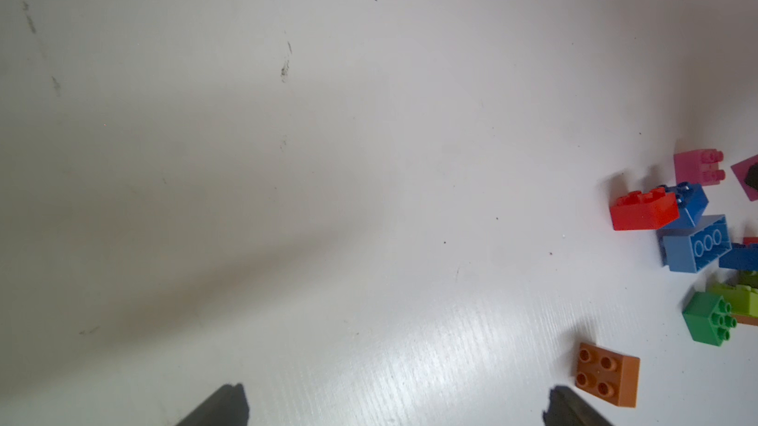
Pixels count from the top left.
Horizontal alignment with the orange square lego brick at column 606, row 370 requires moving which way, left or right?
right
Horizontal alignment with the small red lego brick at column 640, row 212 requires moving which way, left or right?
right
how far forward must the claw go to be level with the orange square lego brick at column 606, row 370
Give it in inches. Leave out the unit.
3.6
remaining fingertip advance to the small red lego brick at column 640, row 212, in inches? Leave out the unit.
6.1
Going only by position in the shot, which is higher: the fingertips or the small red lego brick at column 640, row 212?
the small red lego brick at column 640, row 212
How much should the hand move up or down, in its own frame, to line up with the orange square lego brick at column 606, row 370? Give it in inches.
3.9 down
